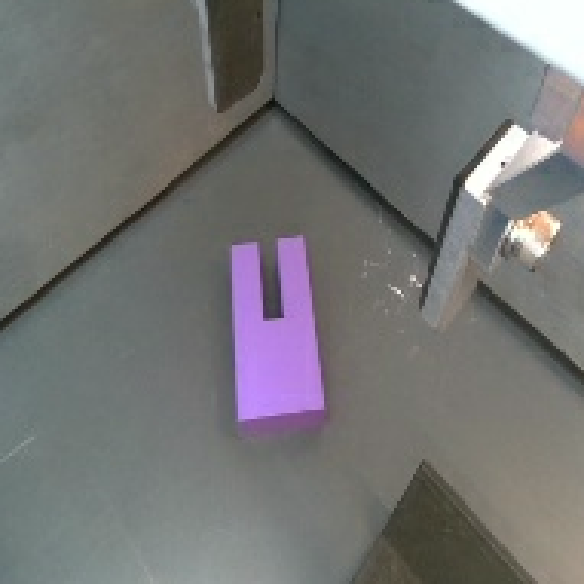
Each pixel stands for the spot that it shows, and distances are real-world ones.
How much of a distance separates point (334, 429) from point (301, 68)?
23.7cm

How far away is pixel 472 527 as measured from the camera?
0.236m

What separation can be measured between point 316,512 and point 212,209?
19.2 cm

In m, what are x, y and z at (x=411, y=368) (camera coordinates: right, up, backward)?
(0.078, -0.038, -0.315)

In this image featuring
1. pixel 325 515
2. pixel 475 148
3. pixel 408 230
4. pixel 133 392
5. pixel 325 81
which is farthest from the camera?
pixel 325 81

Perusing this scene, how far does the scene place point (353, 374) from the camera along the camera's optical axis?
0.314m

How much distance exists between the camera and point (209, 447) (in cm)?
29.4

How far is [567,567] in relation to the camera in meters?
0.260

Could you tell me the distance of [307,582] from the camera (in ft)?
0.853

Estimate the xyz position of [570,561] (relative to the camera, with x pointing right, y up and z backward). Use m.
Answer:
(0.153, -0.111, -0.262)

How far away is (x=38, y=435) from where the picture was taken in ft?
0.977

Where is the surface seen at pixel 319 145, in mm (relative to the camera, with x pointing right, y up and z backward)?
(24, 94, -408)

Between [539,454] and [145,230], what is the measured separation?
0.296 metres

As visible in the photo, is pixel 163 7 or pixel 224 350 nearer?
pixel 224 350

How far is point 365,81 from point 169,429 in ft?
0.806

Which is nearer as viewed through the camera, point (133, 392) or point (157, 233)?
point (133, 392)

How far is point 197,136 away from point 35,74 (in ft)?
0.392

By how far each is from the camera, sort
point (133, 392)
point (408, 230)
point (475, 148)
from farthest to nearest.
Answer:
point (408, 230) > point (475, 148) > point (133, 392)

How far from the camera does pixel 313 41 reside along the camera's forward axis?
0.402 m

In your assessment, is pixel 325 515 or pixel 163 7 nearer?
pixel 325 515

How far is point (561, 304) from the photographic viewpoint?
1.006 ft

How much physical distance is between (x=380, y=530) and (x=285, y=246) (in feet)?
0.494

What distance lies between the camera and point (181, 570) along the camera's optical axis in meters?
0.263
